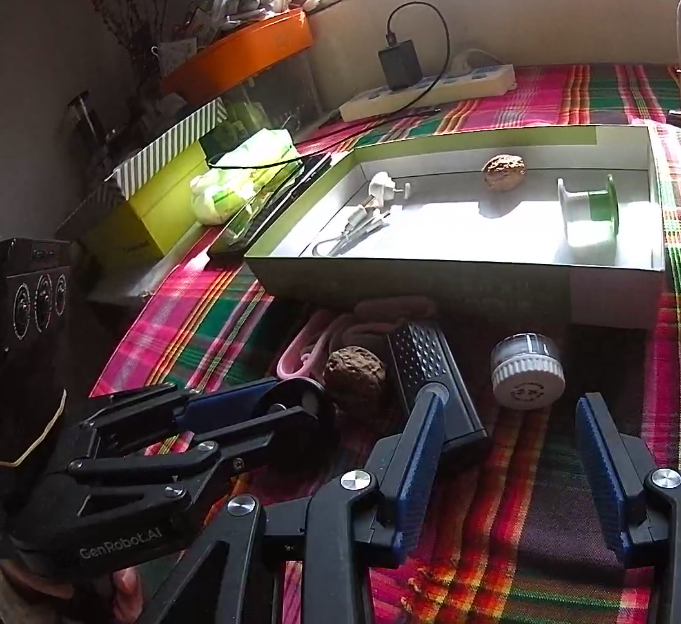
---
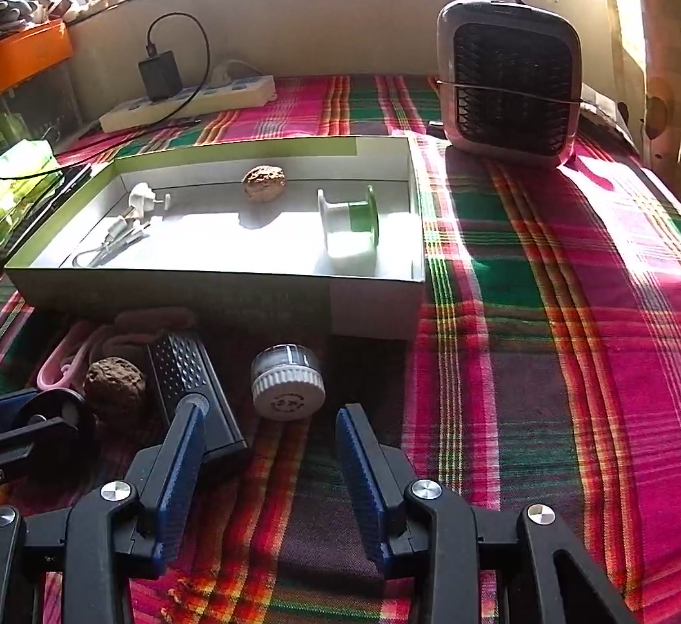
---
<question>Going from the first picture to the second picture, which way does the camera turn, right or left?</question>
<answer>right</answer>
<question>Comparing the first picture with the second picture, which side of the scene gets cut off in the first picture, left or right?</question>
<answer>right</answer>
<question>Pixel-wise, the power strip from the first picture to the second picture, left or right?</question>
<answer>left</answer>
